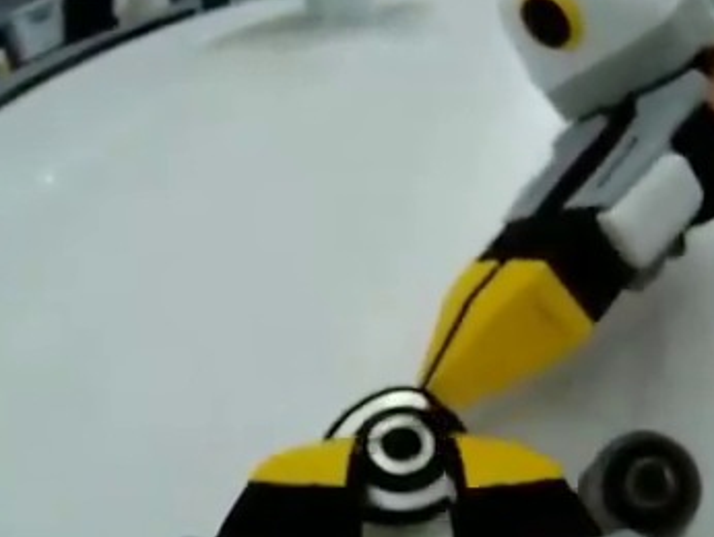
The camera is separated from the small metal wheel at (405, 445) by 0.122 m.
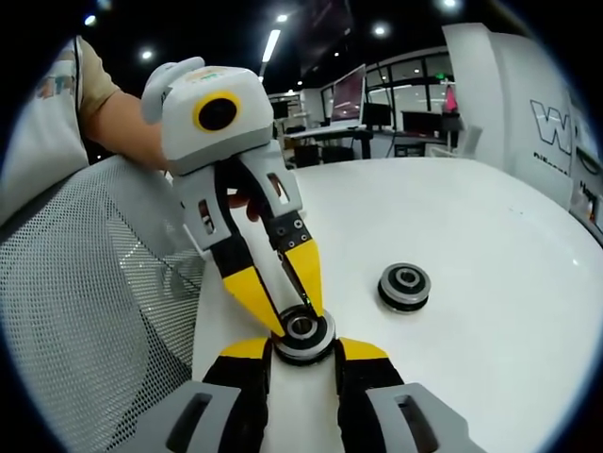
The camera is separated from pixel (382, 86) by 2.639 m.
